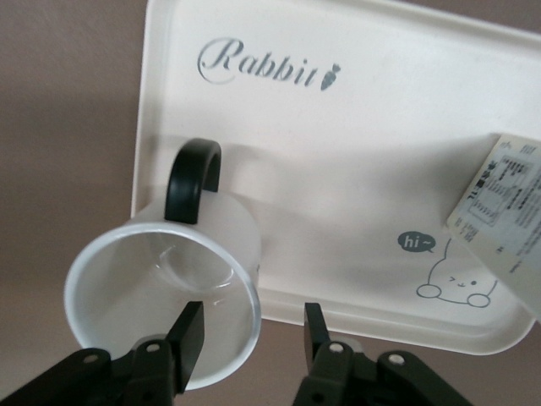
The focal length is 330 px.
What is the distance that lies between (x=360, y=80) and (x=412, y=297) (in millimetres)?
167

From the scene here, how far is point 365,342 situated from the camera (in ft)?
0.88

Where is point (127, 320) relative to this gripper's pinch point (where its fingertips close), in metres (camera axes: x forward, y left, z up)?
(0.024, 0.074, -0.004)

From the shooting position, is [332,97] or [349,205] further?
[349,205]

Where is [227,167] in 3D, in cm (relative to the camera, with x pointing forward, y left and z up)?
(22.3, 3.1, 2.6)

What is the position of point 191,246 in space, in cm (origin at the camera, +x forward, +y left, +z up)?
(23.1, 5.8, -2.8)

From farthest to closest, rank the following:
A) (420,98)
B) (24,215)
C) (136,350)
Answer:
(24,215) > (420,98) > (136,350)

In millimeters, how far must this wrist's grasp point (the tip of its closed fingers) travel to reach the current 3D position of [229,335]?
31

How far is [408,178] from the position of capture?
224 mm

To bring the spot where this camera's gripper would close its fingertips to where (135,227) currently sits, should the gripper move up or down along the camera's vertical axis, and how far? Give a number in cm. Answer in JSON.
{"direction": "up", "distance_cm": 5.3}

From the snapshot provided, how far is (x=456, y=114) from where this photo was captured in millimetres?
210

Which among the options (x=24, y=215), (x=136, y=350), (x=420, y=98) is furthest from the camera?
(x=24, y=215)

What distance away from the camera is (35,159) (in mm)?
225

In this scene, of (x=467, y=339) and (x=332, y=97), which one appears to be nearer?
(x=332, y=97)

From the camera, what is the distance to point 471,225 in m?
0.20

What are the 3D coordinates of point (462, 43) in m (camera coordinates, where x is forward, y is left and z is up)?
(0.197, -0.115, 0.099)

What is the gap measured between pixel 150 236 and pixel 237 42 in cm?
13.6

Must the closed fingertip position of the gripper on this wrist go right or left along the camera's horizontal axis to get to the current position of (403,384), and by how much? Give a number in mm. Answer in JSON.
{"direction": "right", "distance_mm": 49}

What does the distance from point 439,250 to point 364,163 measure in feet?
0.29

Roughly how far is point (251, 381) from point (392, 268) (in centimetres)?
15.7

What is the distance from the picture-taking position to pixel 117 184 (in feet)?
0.76

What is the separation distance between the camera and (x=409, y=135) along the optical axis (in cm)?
21.5

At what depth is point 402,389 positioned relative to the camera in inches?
3.77

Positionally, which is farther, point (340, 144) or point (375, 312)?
point (375, 312)

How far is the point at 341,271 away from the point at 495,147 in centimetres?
13.3

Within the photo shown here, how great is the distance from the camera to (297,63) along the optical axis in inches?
7.95

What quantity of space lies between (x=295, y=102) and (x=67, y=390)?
0.596ft
